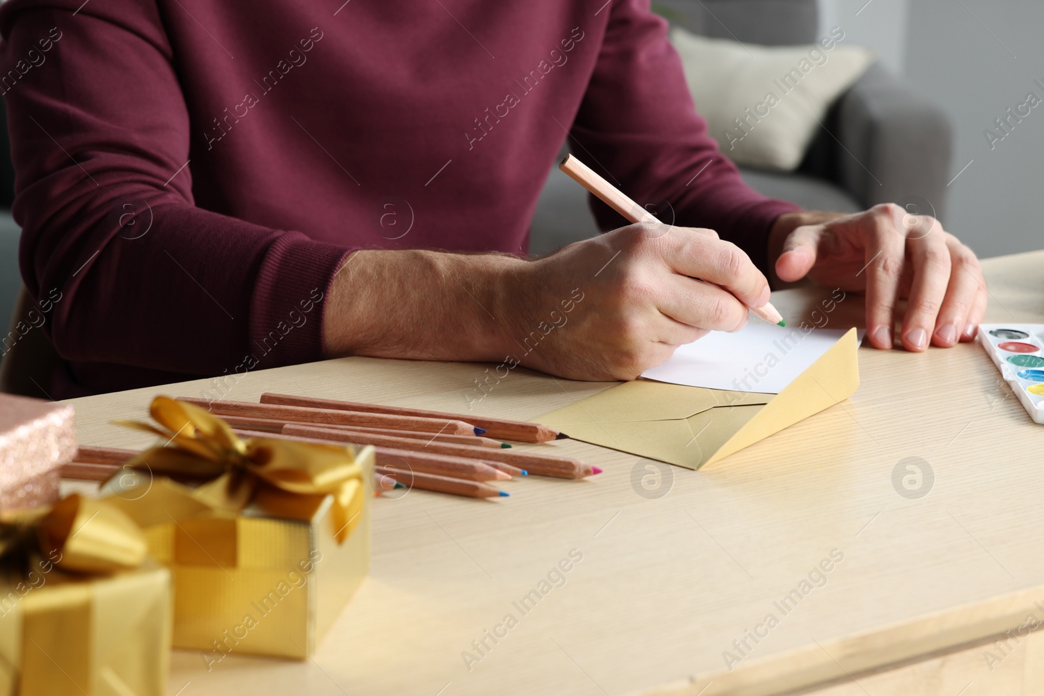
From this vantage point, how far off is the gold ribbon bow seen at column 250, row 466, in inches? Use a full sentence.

Looking through the camera, the gold ribbon bow seen at column 250, row 466 is about 21.0 inches away.

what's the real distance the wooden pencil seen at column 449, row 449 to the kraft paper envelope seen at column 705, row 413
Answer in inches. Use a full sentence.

A straight line from the wooden pencil seen at column 449, row 449 to the kraft paper envelope seen at column 705, row 413 would be 5.9 inches long.

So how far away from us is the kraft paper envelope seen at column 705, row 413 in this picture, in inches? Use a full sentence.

The distance between the lens and the kraft paper envelope seen at column 705, row 413 is 29.3 inches.

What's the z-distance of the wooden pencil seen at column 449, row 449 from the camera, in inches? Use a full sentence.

From the lens, the wooden pencil seen at column 449, row 449 is about 26.6 inches away.

